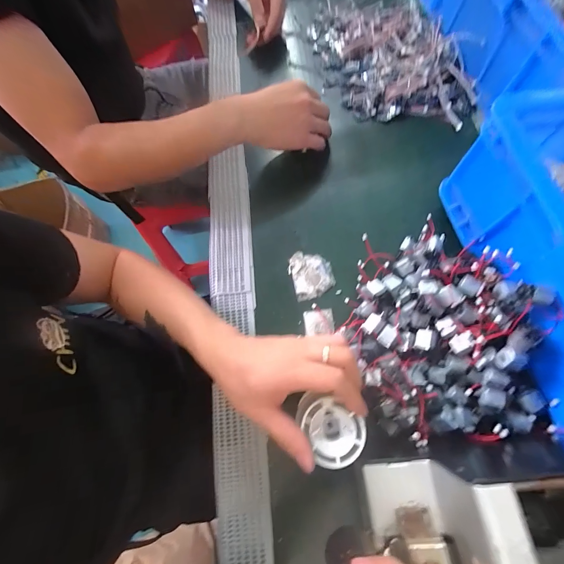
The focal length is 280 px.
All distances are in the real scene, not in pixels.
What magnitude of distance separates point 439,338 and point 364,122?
35.6 cm

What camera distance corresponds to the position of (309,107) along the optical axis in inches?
14.59

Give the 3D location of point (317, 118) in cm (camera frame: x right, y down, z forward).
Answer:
(4.7, -22.1, 37.9)

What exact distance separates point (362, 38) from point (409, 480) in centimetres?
64.2

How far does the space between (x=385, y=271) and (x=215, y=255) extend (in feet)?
0.740

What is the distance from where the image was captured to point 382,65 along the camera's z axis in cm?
45.7

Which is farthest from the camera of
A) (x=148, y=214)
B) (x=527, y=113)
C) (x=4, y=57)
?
(x=148, y=214)

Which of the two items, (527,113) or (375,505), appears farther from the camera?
(527,113)

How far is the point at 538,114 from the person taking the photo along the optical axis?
276 millimetres

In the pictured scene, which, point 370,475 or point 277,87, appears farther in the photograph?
point 277,87

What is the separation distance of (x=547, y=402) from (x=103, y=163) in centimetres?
58.2

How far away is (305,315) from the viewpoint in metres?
0.360

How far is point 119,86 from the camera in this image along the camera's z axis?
1.827 ft

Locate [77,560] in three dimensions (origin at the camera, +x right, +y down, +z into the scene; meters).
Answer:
(-0.240, 0.326, 0.327)

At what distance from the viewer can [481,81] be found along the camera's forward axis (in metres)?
0.418

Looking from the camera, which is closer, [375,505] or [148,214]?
[375,505]

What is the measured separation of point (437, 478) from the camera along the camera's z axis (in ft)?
0.738

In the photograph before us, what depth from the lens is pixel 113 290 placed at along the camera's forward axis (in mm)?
336

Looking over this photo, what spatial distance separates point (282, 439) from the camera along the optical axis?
233 millimetres

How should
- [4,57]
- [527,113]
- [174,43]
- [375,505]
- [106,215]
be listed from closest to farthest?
[375,505] → [527,113] → [4,57] → [174,43] → [106,215]

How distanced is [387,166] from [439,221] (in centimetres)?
11.6

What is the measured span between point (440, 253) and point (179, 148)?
1.127 feet

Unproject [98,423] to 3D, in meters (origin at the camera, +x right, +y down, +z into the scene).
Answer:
(-0.253, 0.195, 0.385)
